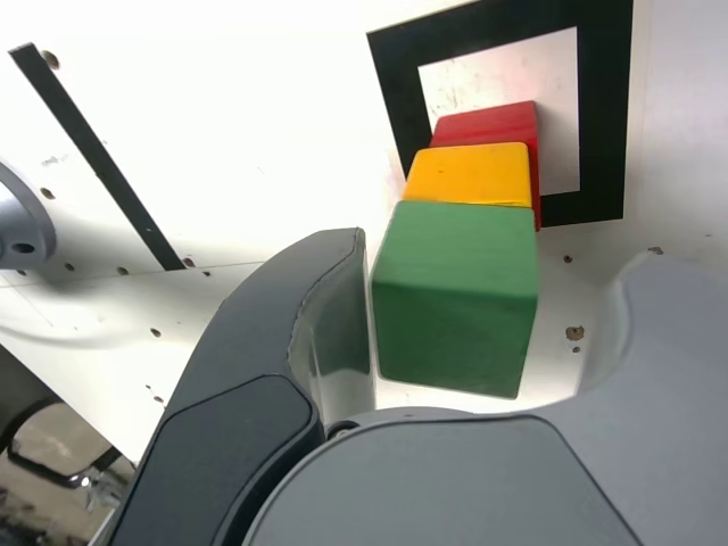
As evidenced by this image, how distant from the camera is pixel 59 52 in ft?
0.740

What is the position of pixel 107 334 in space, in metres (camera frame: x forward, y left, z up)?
(0.395, 0.227, -0.055)

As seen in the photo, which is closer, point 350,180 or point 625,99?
point 625,99

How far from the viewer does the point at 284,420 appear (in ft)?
0.221

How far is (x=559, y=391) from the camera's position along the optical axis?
294 mm

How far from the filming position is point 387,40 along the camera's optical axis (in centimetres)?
18.4

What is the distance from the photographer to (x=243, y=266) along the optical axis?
0.961ft

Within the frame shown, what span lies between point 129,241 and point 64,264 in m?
0.080

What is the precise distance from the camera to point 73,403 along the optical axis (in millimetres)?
518

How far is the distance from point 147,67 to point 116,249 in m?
0.145

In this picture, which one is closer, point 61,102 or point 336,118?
point 336,118

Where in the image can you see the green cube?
(455, 298)

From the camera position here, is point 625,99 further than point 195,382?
Yes

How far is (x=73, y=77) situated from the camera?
0.764ft

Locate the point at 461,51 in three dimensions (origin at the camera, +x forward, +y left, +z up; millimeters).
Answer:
(180, -41, 90)

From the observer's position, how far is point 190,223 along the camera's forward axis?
27.9cm

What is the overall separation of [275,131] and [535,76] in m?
0.122

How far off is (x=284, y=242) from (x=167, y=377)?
23.1 centimetres
